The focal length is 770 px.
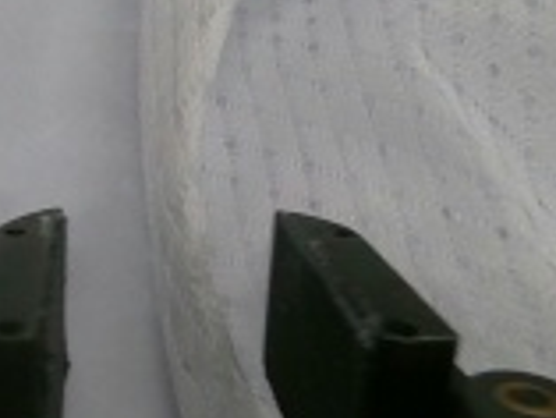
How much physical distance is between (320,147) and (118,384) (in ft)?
0.168

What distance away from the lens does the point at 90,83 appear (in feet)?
0.428

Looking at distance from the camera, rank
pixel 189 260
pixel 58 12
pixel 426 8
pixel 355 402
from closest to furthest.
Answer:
pixel 355 402 < pixel 189 260 < pixel 58 12 < pixel 426 8

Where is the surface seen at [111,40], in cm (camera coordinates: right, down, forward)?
(-3.0, -3.0, 13.6)

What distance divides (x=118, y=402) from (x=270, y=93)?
5.6 cm

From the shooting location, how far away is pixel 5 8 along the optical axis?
0.420ft

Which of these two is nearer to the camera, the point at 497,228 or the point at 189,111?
the point at 189,111

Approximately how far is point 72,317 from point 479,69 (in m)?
0.098

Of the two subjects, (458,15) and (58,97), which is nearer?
(58,97)

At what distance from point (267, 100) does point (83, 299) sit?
4.4cm

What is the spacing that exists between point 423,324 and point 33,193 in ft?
0.221

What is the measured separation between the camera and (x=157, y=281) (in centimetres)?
11.4

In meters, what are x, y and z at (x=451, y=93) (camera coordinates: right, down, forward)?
(0.031, -0.021, 0.157)

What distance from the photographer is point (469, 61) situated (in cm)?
16.7

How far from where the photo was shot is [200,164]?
0.114 m

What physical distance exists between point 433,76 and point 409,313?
88 millimetres

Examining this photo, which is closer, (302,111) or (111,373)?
(111,373)

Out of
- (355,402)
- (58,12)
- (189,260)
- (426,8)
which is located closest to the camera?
(355,402)

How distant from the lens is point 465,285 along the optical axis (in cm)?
13.9

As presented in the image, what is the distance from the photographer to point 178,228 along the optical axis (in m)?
0.110

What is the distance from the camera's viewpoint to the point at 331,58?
143mm

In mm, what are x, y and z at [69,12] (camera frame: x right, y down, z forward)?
(-37, -35, 134)

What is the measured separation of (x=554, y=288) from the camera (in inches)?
5.91
